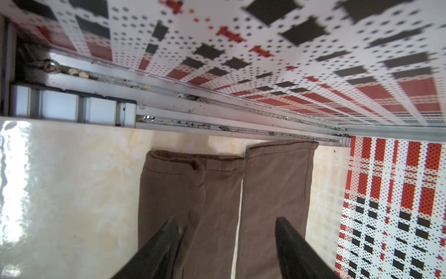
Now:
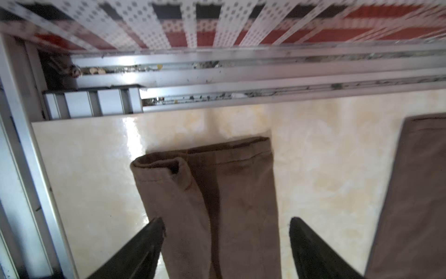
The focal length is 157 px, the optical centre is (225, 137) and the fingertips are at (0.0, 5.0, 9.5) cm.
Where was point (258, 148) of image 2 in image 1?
[237, 164]
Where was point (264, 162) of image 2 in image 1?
[239, 175]
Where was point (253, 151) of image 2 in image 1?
[234, 165]
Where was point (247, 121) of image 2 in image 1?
[223, 148]
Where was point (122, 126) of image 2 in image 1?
[118, 138]
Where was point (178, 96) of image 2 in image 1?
[168, 119]
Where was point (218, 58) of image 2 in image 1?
[198, 94]
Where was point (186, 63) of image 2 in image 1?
[172, 91]
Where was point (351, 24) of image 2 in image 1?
[283, 100]
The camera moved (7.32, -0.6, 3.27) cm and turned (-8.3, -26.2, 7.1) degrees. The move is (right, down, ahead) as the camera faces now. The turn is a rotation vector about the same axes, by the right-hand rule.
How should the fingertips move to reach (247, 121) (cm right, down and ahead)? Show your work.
Match in image 1: (223, 148)
Lens distortion: small
With the camera's turn undone = (223, 148) rotated by (8.3, 26.2, -7.1) degrees = (300, 120)
Disparity in x = 300 − 247 = 53 px
Pixels from centre = 300 − 225 = 75 px
Depth = (focal length × move right − pixels from centre × move ahead) ÷ disparity = (157 × 7.32 − 75 × 3.27) ÷ 53 = (1149.24 − 245.25) ÷ 53 = 903.99 ÷ 53 = 17.1 cm
Right of the camera = (x − centre x) × depth ÷ focal length = (247 − 225) × 17.1 ÷ 157 = 2.4 cm
Down from the camera = (y − centre y) × depth ÷ focal length = (121 − 137) × 17.1 ÷ 157 = -1.7 cm
From the fingertips = (right, down, depth) − fingertips = (2.4, -1.7, 17.1) − (0.0, 5.0, 9.5) = (2.4, -6.7, 7.6) cm
Is that point where the fingertips would close? no
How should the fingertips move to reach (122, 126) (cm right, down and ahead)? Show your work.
Match in image 1: (118, 138)
Lens distortion: small
With the camera's turn undone = (118, 138) rotated by (8.3, 26.2, -7.1) degrees = (202, 124)
Disparity in x = 202 − 122 = 80 px
Pixels from centre = 202 − 225 = -23 px
Depth = (focal length × move right − pixels from centre × move ahead) ÷ disparity = (157 × 7.32 − (-23) × 3.27) ÷ 80 = (1149.24 − (-75.21)) ÷ 80 = 1224.45 ÷ 80 = 15.3 cm
Right of the camera = (x − centre x) × depth ÷ focal length = (122 − 225) × 15.3 ÷ 157 = -10.0 cm
Down from the camera = (y − centre y) × depth ÷ focal length = (126 − 137) × 15.3 ÷ 157 = -1.1 cm
From the fingertips = (right, down, depth) − fingertips = (-10.0, -1.1, 15.3) − (0.0, 5.0, 9.5) = (-10.0, -6.1, 5.8) cm
Is that point where the fingertips would close? no
